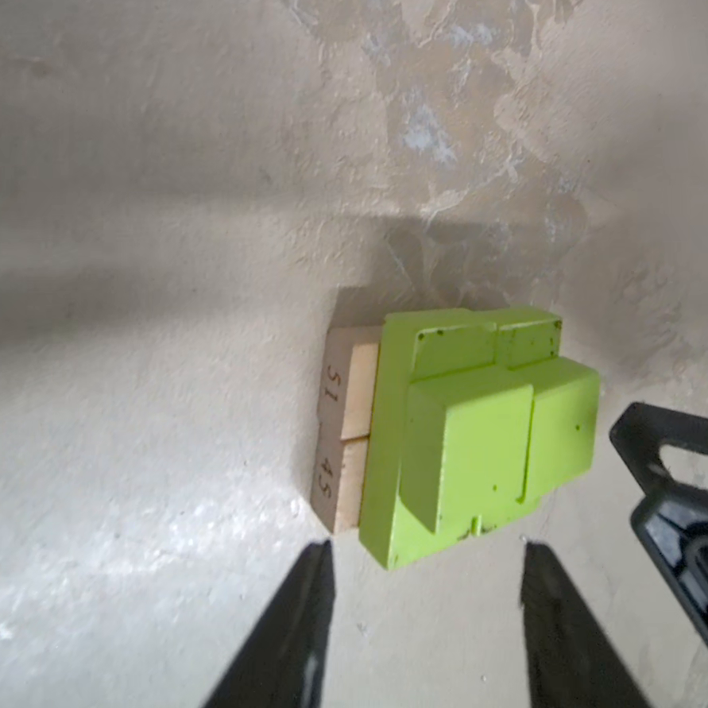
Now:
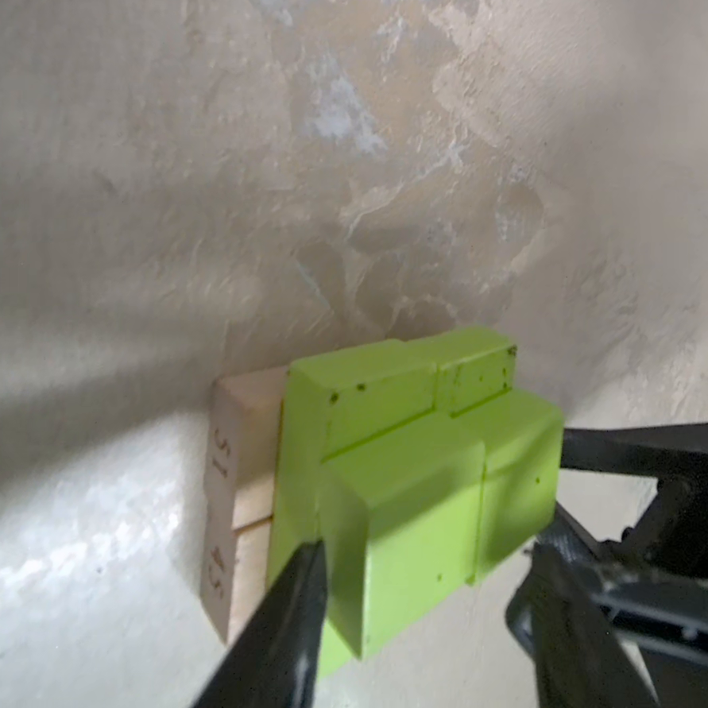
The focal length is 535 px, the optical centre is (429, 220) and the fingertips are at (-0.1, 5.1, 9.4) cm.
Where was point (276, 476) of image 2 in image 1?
[373, 402]
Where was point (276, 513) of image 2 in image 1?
[372, 432]
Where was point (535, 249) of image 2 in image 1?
[580, 252]
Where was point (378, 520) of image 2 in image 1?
[451, 423]
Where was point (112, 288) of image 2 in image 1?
[265, 252]
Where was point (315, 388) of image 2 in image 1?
[405, 329]
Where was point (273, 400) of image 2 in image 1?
[373, 342]
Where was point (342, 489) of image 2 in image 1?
[425, 402]
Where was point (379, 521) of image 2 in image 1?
[452, 424]
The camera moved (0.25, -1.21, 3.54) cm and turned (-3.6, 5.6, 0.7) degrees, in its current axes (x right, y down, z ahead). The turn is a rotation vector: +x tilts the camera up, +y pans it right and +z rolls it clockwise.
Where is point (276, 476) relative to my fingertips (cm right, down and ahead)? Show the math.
In image 1: (373, 402)
Lens distortion: small
Without the rotation = (373, 402) rotated by (3.6, -5.6, -0.7) degrees = (323, 369)
Disparity in y = 369 − 476 = -107 px
Pixels from centre = 369 − 220 = 149 px
Depth = (focal length × move down − pixels from centre × move ahead) ÷ disparity = (535 × (-1.21) − 149 × 3.54) ÷ (-107) = (-647.35 − 527.46) ÷ (-107) = -1174.81 ÷ (-107) = 11.0 cm
Right of the camera ≈ -3.1 cm
Down from the camera ≈ 4.9 cm
Offset = (right, down, depth) − fingertips = (-3.1, 4.9, 11.0) − (-0.1, 5.1, 9.4) = (-3.0, -0.2, 1.6) cm
Would closing now pinch that exact spot? maybe
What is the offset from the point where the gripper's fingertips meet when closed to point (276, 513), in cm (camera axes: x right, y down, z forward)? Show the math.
In image 1: (372, 432)
Lens distortion: small
Without the rotation = (372, 432) rotated by (3.6, -5.6, -0.7) degrees = (323, 398)
Disparity in y = 398 − 513 = -115 px
Pixels from centre = 398 − 220 = 178 px
Depth = (focal length × move down − pixels from centre × move ahead) ÷ disparity = (535 × (-1.21) − 178 × 3.54) ÷ (-115) = (-647.35 − 630.12) ÷ (-115) = -1277.47 ÷ (-115) = 11.1 cm
Right of the camera ≈ -3.2 cm
Down from the camera ≈ 5.7 cm
Offset = (right, down, depth) − fingertips = (-3.2, 5.7, 11.1) − (-0.1, 5.1, 9.4) = (-3.1, 0.6, 1.7) cm
Would closing now pinch that exact spot? maybe
